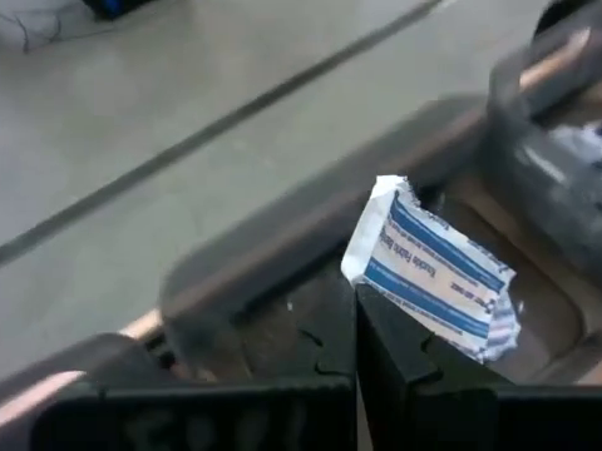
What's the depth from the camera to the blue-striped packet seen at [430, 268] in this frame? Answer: Approximately 0.134 m.
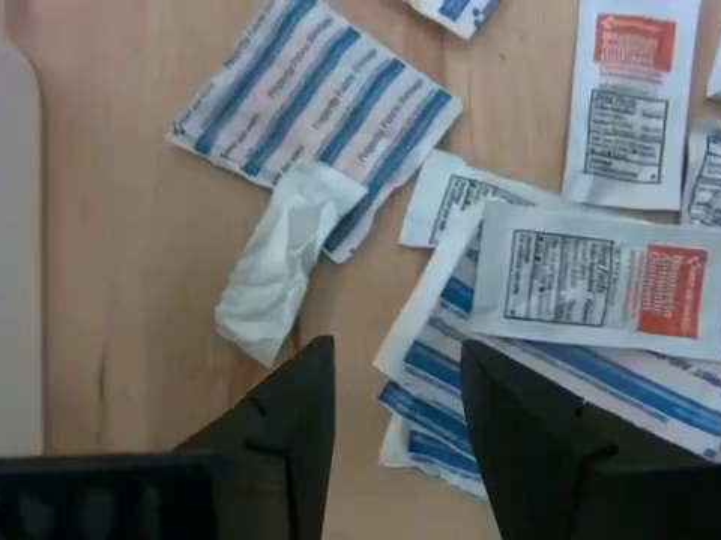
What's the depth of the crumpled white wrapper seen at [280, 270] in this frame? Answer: Approximately 0.134 m.
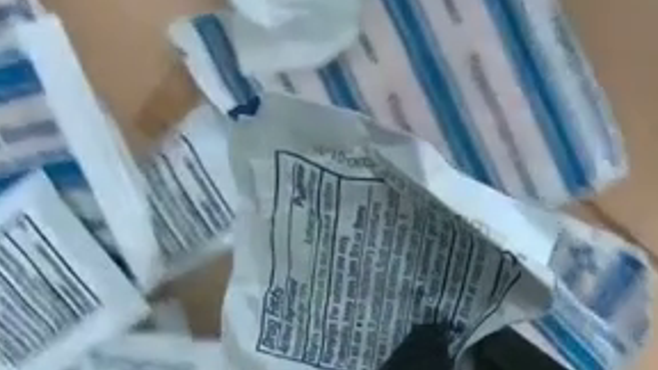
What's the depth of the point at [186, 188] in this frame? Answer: Approximately 0.147 m.
